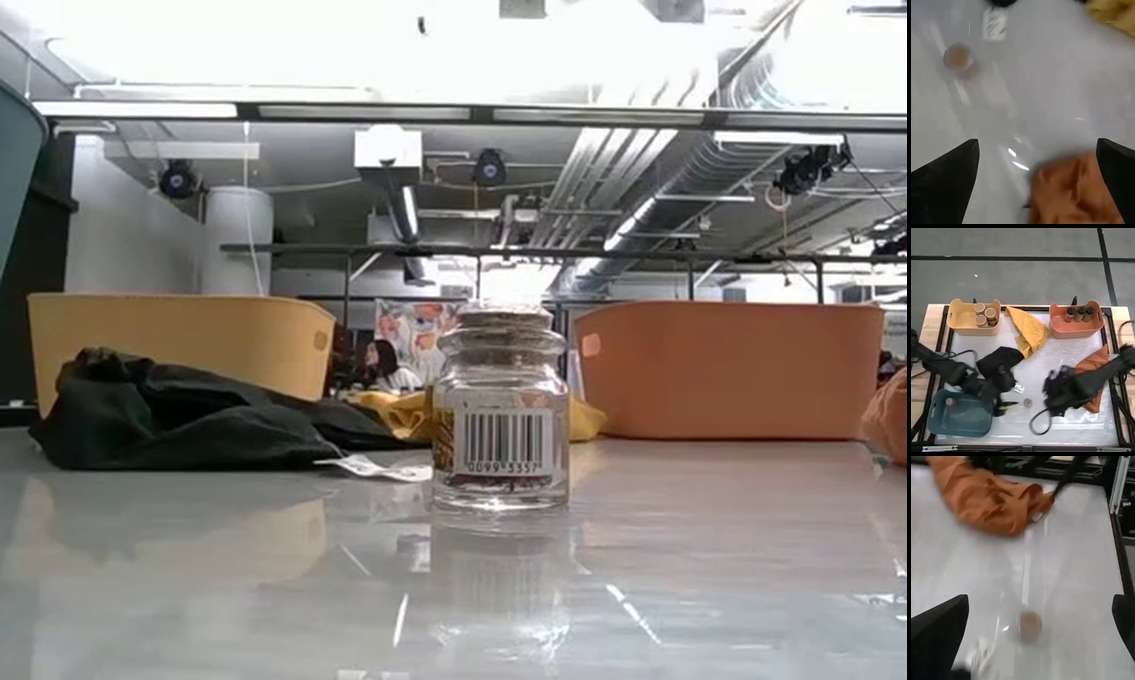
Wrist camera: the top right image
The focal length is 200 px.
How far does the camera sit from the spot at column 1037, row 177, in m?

Approximately 0.308 meters.

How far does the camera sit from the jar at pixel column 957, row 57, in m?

Approximately 0.309 meters.

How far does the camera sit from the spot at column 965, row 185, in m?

Approximately 0.087 meters.

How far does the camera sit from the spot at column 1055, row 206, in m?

Approximately 0.283 meters.

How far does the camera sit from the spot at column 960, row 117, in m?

Approximately 0.312 meters.

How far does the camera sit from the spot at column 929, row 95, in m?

Approximately 0.304 meters.

